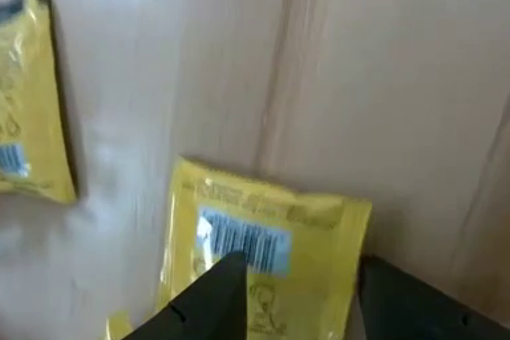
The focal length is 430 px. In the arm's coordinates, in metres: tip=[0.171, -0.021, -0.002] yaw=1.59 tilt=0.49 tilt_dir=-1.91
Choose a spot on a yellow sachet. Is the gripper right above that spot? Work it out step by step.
Yellow sachet: pixel (13, 154)
Spot straight below the gripper: (310, 271)
Error right in the picture: about -0.127 m
Error up in the picture: about 0.025 m
Picture right, in the arm's axes = (cos(yaw), sin(yaw)) = (cos(1.59), sin(1.59)) = (-0.019, 1.000)
Picture up, in the arm's axes = (-sin(yaw), cos(yaw)) = (-1.000, -0.019)
Move = error right * picture right + error up * picture up = -0.127 * (-0.019, 1.000) + 0.025 * (-1.000, -0.019) = (-0.023, -0.127) m
Goal = tip + move = (0.171, -0.021) + (-0.023, -0.127) = (0.148, -0.148) m
Distance to move = sqrt((-0.023)^2 + (-0.127)^2) = 0.129 m
Lined up (within 0.02 m)? 0.129 >= 0.02, so no
